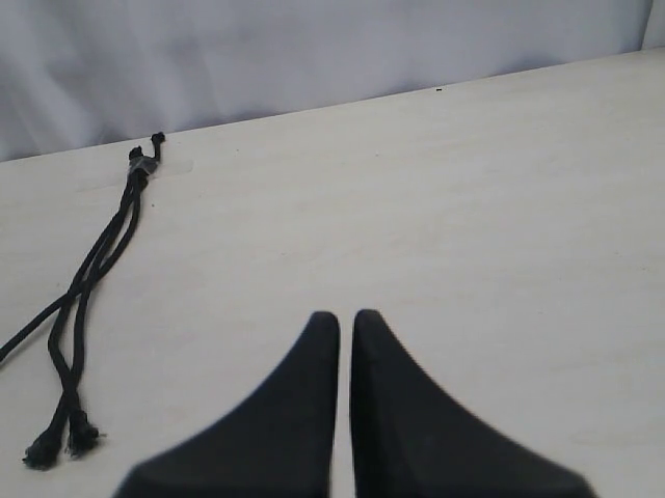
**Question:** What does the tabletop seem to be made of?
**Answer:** The tabletop seems to be made of wood.

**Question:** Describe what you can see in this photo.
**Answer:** A pale, mostly empty tabletop fills the view, with a dark, knotted cord lying on its left side. Two dark gripper fingers point up from the bottom edge, and a plain, light-coloured backdrop hangs behind the table.

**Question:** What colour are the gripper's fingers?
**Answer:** The gripper's fingers are black.

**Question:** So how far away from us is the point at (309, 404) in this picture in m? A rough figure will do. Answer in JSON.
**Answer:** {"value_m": 0.08}

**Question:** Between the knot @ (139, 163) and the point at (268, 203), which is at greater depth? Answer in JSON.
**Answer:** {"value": "knot @ (139, 163)"}

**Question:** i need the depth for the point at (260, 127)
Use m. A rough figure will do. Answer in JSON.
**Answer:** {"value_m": 0.71}

